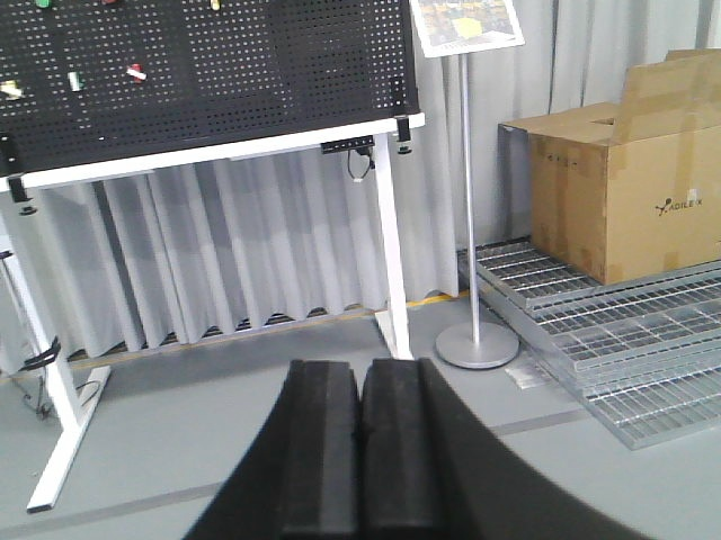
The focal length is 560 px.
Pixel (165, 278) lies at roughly 2.06 m from the camera.
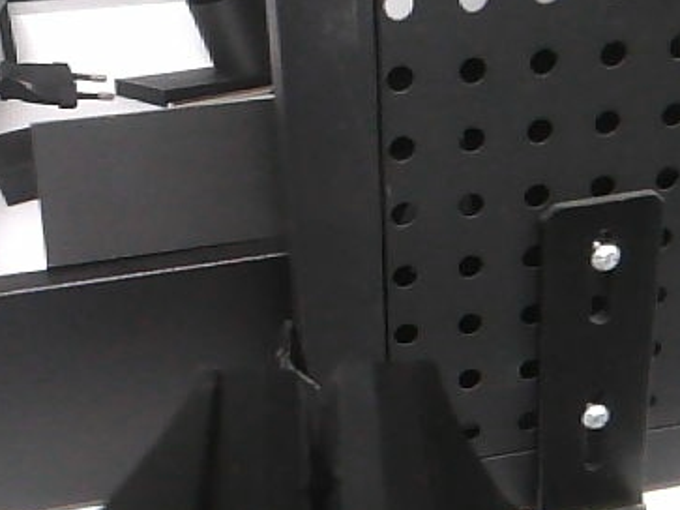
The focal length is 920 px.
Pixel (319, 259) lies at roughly 0.21 m from the camera.
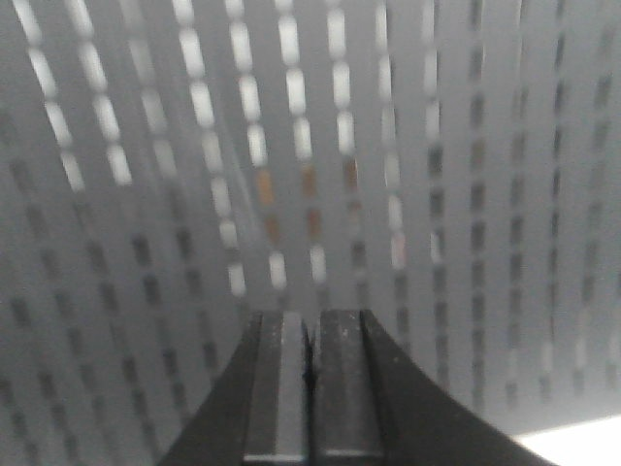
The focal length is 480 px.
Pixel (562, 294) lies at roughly 0.20 m from the camera.
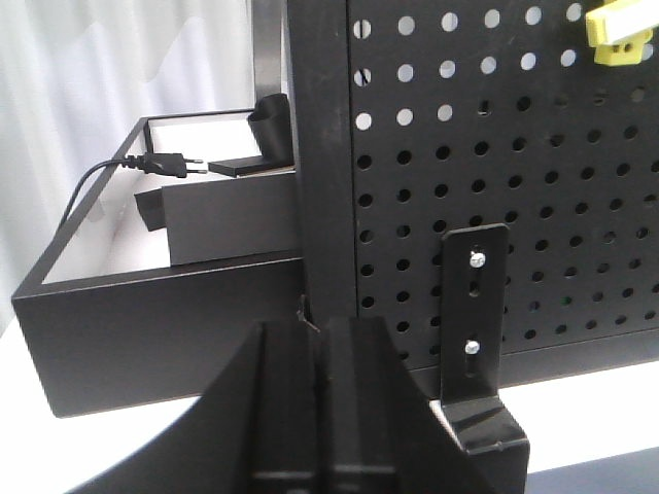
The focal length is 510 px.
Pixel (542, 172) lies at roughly 0.21 m from the camera.
